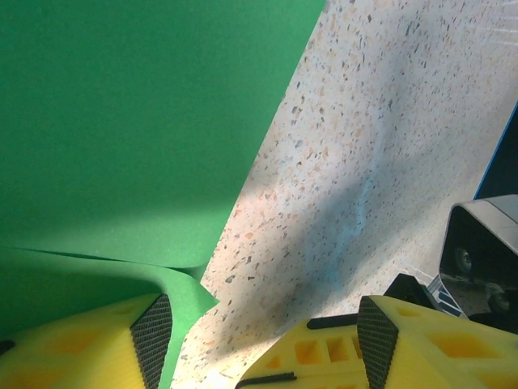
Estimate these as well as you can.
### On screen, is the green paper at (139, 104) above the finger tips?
Yes.

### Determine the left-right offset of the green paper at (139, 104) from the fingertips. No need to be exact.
That's 3 centimeters to the left.

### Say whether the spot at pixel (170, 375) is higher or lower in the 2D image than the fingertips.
The spot at pixel (170, 375) is lower in the 2D image.

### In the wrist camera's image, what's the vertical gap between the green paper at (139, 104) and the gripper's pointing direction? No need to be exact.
6 centimeters up.

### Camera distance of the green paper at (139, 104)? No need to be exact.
It's about 7 centimeters away.

